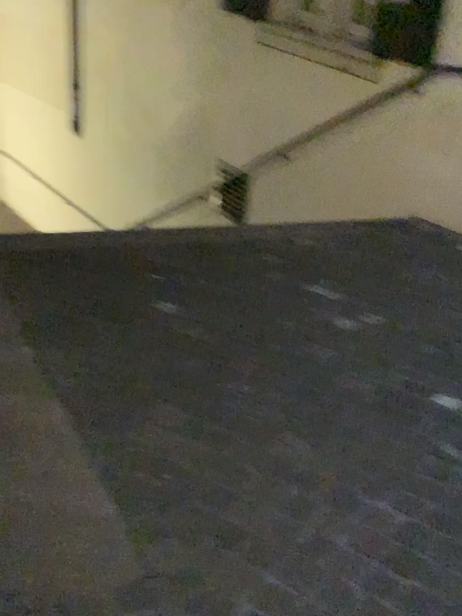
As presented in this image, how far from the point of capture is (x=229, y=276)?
146 inches

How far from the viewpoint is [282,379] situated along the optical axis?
9.16ft

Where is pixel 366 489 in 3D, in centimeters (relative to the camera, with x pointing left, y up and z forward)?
(-38, -51, 223)

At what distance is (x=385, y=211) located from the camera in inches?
196

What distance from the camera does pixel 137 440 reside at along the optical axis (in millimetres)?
2377

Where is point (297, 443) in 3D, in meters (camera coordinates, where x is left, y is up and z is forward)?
(-0.20, -0.41, 2.41)

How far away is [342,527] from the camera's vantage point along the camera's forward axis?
2.06 metres

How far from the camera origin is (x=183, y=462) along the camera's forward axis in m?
2.28

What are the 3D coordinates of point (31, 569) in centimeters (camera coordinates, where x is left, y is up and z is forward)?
(47, -61, 185)

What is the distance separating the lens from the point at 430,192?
4724mm

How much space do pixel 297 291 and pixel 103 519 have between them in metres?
1.79

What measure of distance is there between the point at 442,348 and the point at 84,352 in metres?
1.38

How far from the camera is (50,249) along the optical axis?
3.84 m

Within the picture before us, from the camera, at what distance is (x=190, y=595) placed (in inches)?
70.6
